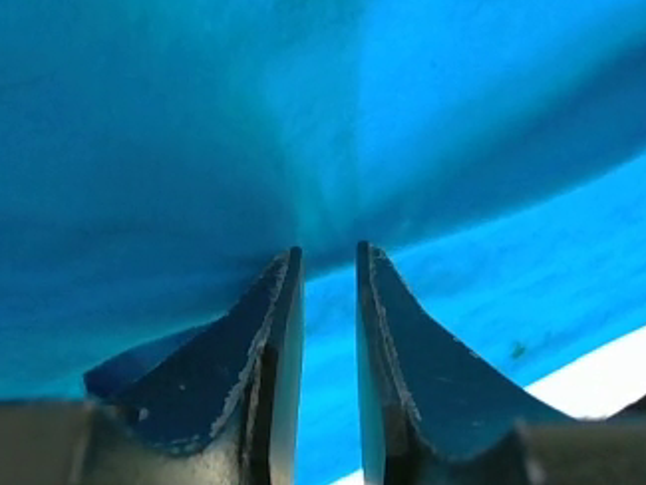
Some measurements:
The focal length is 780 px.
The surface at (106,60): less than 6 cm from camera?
Nope.
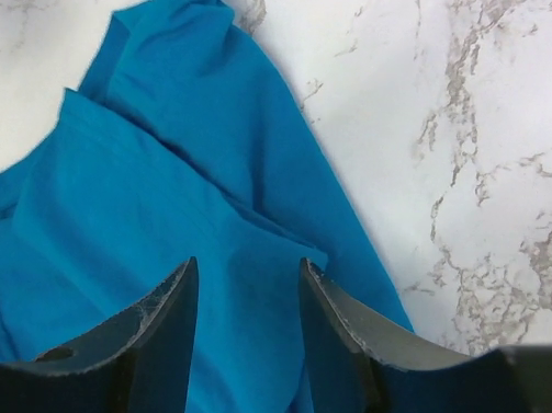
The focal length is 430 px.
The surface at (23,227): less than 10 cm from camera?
Nope.
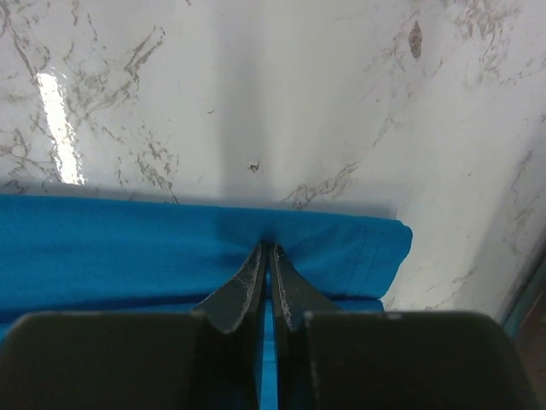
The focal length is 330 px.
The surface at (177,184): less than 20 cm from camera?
Yep.
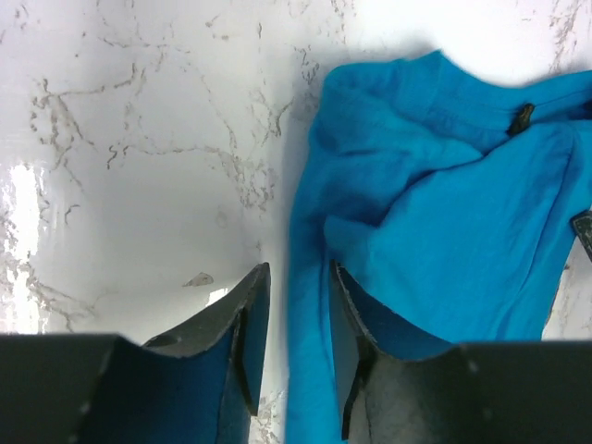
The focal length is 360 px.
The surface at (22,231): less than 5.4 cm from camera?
Nope.
